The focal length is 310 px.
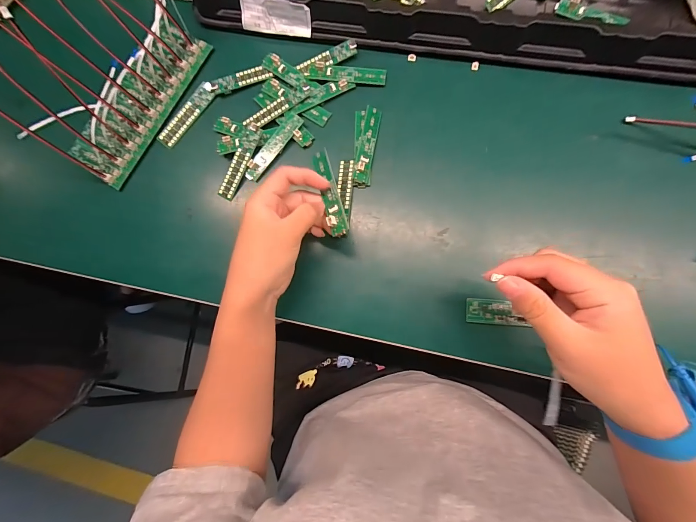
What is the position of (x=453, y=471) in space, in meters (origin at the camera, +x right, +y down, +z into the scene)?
(0.082, 0.163, 0.242)

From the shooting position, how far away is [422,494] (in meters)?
0.22

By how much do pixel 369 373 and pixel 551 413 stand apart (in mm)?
263

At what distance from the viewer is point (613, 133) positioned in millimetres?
308

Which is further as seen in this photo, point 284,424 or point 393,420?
point 284,424

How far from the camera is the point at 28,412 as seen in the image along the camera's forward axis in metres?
0.51

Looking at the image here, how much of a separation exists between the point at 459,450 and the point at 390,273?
0.17 metres

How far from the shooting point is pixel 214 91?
0.35 meters

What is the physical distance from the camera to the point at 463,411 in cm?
30.2

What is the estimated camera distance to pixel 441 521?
0.652ft

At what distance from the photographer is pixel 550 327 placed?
0.19m

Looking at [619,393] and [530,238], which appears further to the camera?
[530,238]

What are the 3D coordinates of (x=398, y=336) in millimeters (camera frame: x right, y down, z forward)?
(50, 75, 309)

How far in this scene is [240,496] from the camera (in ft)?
0.83

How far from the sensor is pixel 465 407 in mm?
304

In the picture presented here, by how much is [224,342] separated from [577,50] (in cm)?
43.0

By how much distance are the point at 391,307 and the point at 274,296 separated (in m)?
0.12

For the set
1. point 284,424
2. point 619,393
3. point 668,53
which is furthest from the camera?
point 284,424

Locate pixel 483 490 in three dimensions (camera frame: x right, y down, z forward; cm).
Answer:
(9.6, 16.3, 22.2)

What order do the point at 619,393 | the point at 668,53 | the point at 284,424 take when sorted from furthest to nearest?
the point at 284,424 > the point at 668,53 > the point at 619,393

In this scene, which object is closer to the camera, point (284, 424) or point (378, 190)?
point (378, 190)

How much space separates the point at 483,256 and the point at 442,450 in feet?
0.59

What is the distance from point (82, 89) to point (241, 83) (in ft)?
0.49
